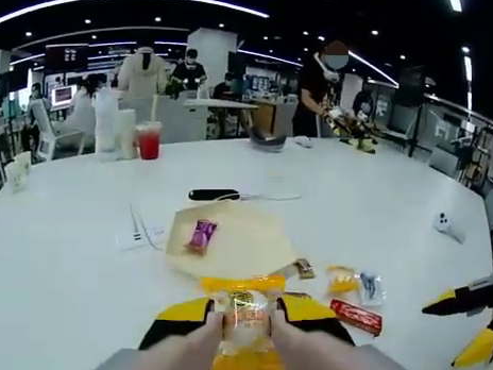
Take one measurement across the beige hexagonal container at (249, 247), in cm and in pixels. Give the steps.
Real size: about 19.6 cm
Edge pixels: (168, 239), (288, 239)
Size in pixels = 288 - 168 = 120 px
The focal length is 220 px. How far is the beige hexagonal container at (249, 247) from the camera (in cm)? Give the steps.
Distance from the camera = focal length * real size / size in pixels = 220 * 19.6 / 120 = 35.9 cm
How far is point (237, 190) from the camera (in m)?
0.579
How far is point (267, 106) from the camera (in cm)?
449.6
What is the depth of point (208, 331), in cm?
7.7
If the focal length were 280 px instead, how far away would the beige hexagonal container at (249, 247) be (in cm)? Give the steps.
Distance from the camera = focal length * real size / size in pixels = 280 * 19.6 / 120 = 45.7 cm
